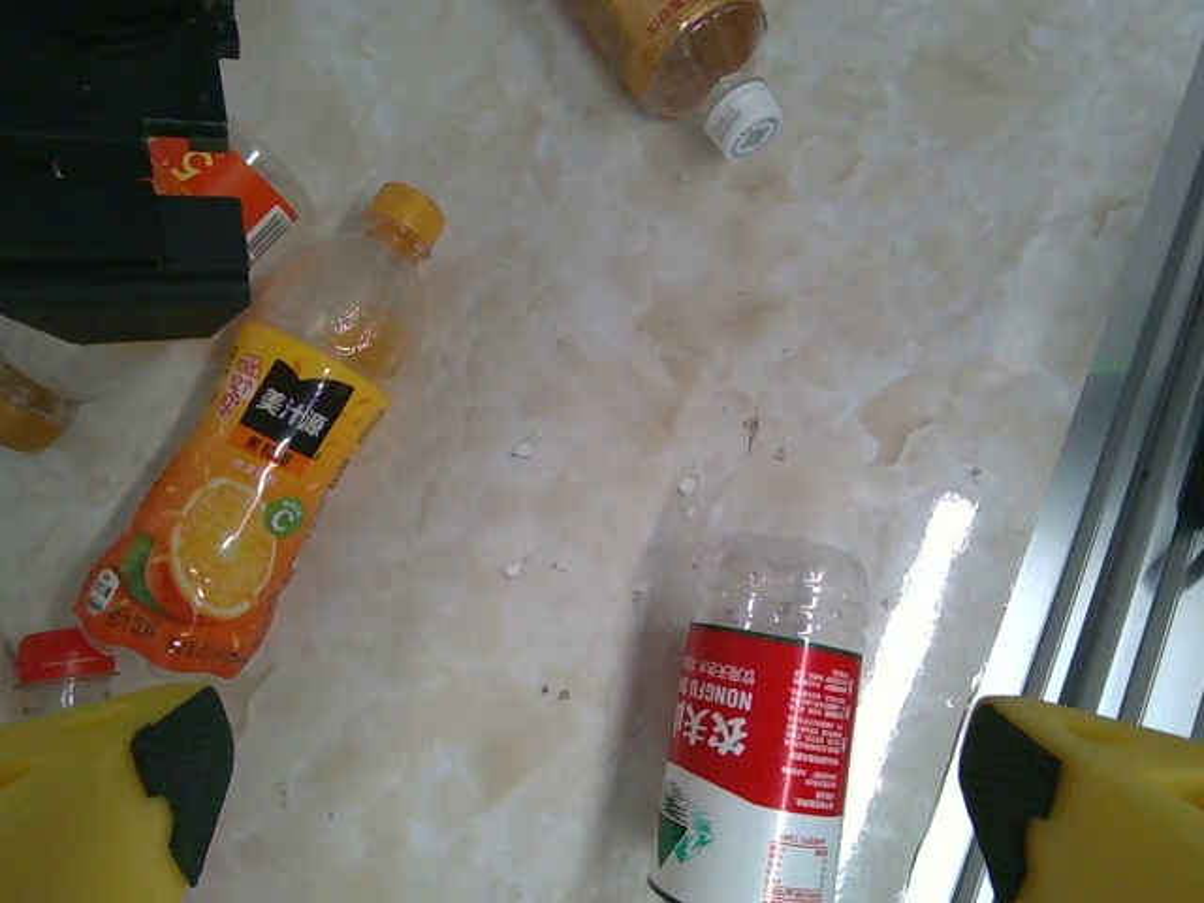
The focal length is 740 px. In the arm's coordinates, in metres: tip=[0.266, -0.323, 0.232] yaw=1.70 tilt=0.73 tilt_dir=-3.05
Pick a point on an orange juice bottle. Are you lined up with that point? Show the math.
Orange juice bottle: at (181, 593)
Going straight down, the gripper lands at: (575, 685)
Error right in the image ≈ -0.135 m
Error up in the image ≈ 0.030 m
Image right, in the arm's axes = (cos(yaw), sin(yaw)) = (cos(1.70), sin(1.70)) = (-0.129, 0.992)
Image up, in the arm's axes = (-sin(yaw), cos(yaw)) = (-0.992, -0.129)
Move = error right · image right + error up · image up = -0.135 · (-0.129, 0.992) + 0.030 · (-0.992, -0.129) = (-0.012, -0.138) m
Target = tip + move = (0.266, -0.323) + (-0.012, -0.138) = (0.254, -0.461) m
Distance to move = √((-0.012)² + (-0.138)²) = 0.139 m
Lined up (within 0.02 m)? 0.139 ≥ 0.02, so no
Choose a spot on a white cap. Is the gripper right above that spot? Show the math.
White cap: at (742, 123)
Going straight down, the gripper lands at: (575, 685)
Error right in the image ≈ 0.067 m
Error up in the image ≈ 0.229 m
Image right, in the arm's axes = (cos(yaw), sin(yaw)) = (cos(1.70), sin(1.70)) = (-0.129, 0.992)
Image up, in the arm's axes = (-sin(yaw), cos(yaw)) = (-0.992, -0.129)
Move = error right · image right + error up · image up = 0.067 · (-0.129, 0.992) + 0.229 · (-0.992, -0.129) = (-0.236, 0.037) m
Target = tip + move = (0.266, -0.323) + (-0.236, 0.037) = (0.030, -0.286) m
Distance to move = √((-0.236)² + 0.037²) = 0.239 m
Lined up (within 0.02 m)? 0.239 ≥ 0.02, so no
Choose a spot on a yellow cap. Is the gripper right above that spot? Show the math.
Yellow cap: at (403, 205)
Going straight down, the gripper lands at: (575, 685)
Error right in the image ≈ -0.073 m
Error up in the image ≈ 0.185 m
Image right, in the arm's axes = (cos(yaw), sin(yaw)) = (cos(1.70), sin(1.70)) = (-0.129, 0.992)
Image up, in the arm's axes = (-sin(yaw), cos(yaw)) = (-0.992, -0.129)
Move = error right · image right + error up · image up = -0.073 · (-0.129, 0.992) + 0.185 · (-0.992, -0.129) = (-0.174, -0.096) m
Target = tip + move = (0.266, -0.323) + (-0.174, -0.096) = (0.092, -0.419) m
Distance to move = √((-0.174)² + (-0.096)²) = 0.199 m
Lined up (within 0.02 m)? 0.199 ≥ 0.02, so no
